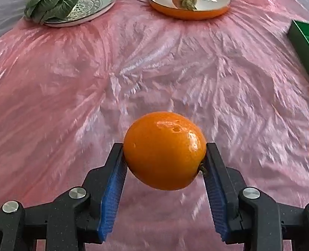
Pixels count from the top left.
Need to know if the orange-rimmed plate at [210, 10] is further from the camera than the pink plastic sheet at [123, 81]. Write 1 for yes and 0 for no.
1
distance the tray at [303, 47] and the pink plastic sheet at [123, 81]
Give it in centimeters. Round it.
Around 29 centimeters.
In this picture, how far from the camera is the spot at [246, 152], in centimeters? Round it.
Roughly 23 centimeters from the viewpoint.
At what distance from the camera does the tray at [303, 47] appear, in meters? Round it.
I'd say 0.31 meters.
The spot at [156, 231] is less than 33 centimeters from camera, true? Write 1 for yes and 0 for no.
1
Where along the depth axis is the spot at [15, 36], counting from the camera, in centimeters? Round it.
It's roughly 31 centimeters from the lens.
